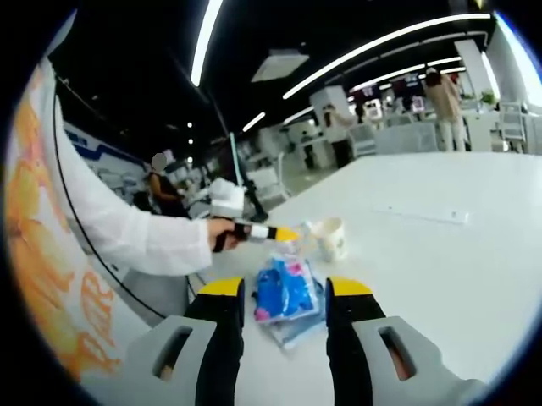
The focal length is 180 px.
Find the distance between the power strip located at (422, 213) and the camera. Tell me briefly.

Around 13.9 inches.

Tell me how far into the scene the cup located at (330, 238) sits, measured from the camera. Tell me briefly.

About 13.1 inches.

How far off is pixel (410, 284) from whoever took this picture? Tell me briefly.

Roughly 8.4 inches from the viewpoint.

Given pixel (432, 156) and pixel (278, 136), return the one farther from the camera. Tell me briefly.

Pixel (278, 136), by depth.

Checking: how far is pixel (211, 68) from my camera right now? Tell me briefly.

93.7 inches or so.

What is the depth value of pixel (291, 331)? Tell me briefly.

Depth: 8.9 inches.

